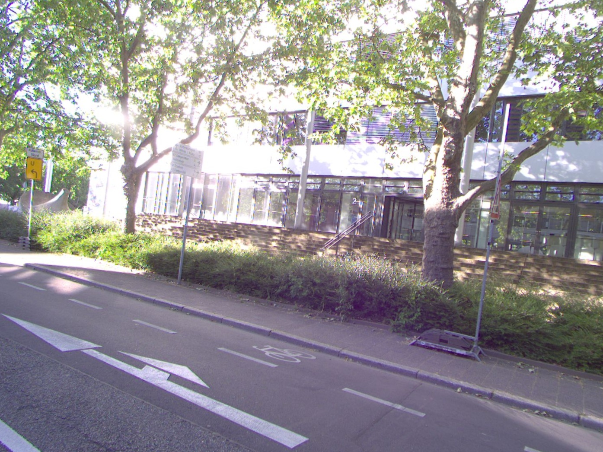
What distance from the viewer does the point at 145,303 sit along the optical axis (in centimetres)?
900

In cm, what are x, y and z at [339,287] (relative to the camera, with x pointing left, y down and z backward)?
(-82, 128, -922)

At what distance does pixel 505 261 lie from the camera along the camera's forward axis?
14.7 m

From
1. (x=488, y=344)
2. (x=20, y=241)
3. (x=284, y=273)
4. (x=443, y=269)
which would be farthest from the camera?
(x=20, y=241)

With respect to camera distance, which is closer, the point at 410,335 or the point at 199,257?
the point at 410,335

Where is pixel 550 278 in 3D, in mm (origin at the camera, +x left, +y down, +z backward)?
(-7885, 1591, -13346)

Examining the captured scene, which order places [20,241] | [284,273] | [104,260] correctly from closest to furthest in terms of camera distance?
[284,273], [104,260], [20,241]

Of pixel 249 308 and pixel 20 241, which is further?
pixel 20 241

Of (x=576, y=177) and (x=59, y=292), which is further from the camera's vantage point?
(x=576, y=177)

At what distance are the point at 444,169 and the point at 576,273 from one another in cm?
778

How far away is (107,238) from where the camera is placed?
1416cm

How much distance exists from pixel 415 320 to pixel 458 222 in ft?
7.14

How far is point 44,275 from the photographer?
1113 cm

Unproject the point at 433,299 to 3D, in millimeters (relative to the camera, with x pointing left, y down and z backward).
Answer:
(-2556, 1370, -8174)

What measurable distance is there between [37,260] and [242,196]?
16207mm

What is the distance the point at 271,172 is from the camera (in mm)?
26500

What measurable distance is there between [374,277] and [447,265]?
1.47 meters

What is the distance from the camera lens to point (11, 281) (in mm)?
9219

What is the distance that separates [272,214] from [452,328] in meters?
23.5

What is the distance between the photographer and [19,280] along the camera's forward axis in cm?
947

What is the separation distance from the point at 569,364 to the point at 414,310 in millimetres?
2628

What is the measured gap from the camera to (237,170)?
28.0 meters

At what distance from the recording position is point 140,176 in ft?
48.2
